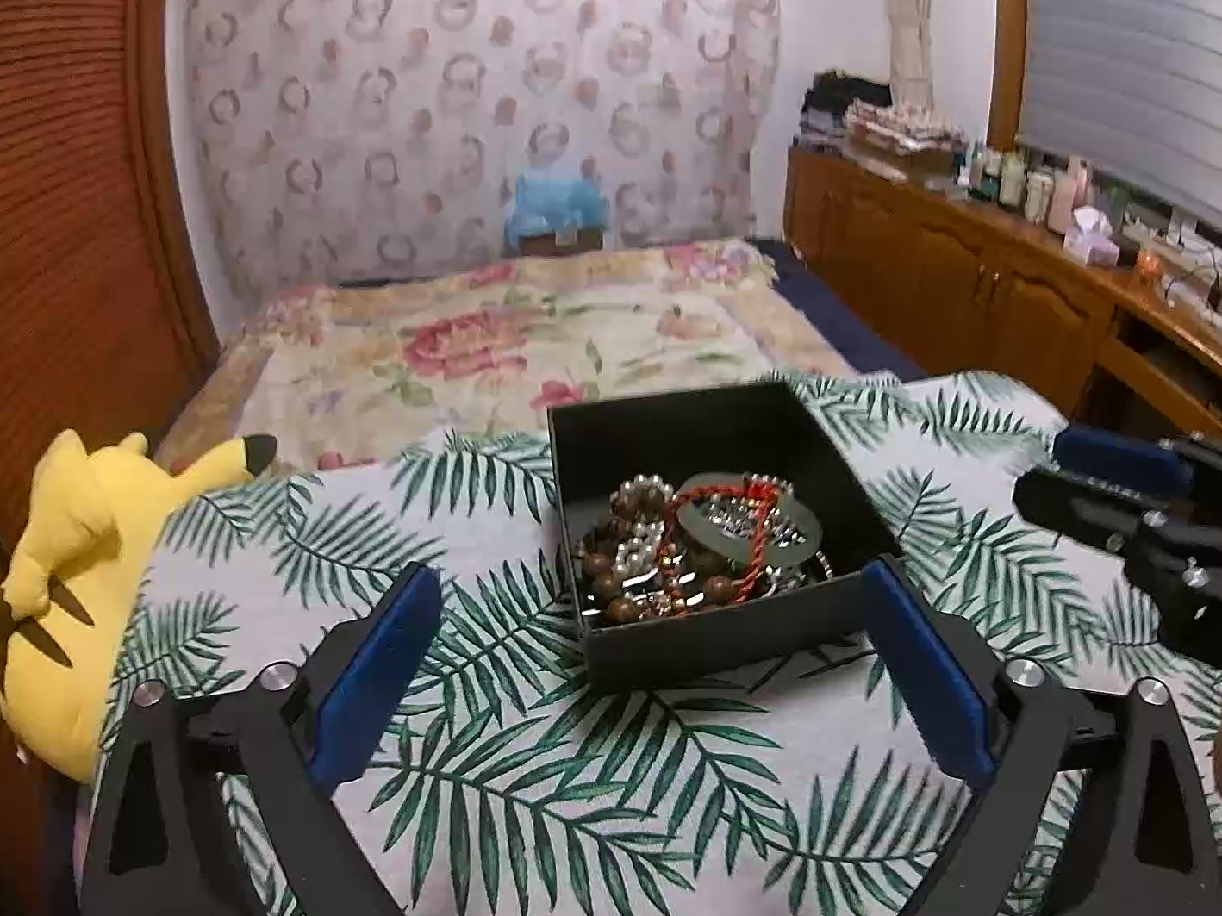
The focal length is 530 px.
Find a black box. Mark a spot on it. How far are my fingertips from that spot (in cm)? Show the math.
Where the fingertips would meet: at (651, 554), depth ≈ 13.1 cm
Black box: at (755, 426), depth ≈ 28.5 cm
Ahead = object depth − fingertip depth = 28.5 − 13.1 = 15.4 cm
Right of the fingertips ≈ 5.6 cm
Down from the fingertips ≈ -2.9 cm
Straight-line distance = √(ahead² + right² + down²) = √(15.4² + 5.6² + (-2.9)²) = 16.6 cm
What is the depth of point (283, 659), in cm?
19.0
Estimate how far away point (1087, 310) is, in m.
0.91
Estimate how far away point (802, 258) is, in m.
2.12
